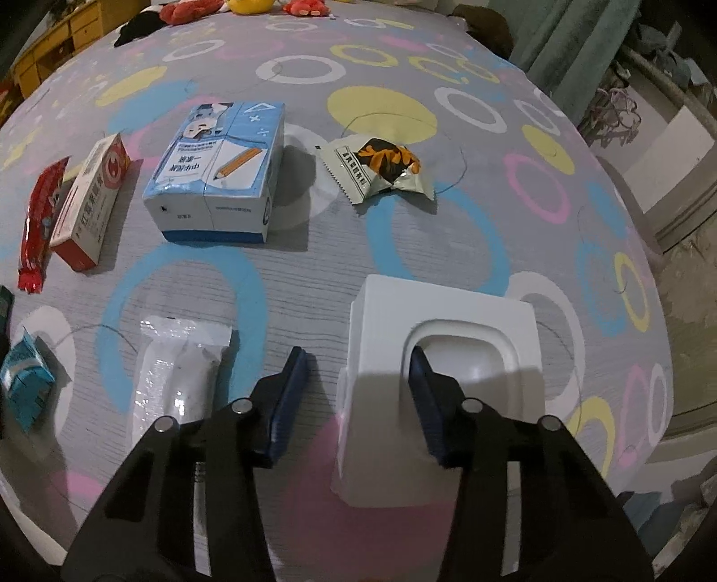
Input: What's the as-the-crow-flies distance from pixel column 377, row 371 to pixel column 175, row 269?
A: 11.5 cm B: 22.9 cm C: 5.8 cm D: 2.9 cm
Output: A
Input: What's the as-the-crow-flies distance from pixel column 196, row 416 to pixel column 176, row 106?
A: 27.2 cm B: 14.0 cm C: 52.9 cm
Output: A
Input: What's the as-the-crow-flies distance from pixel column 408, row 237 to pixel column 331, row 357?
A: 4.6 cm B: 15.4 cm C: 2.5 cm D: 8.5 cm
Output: D
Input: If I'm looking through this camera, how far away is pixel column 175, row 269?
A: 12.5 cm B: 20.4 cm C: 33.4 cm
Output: A
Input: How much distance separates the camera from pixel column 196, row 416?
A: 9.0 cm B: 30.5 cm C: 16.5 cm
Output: A
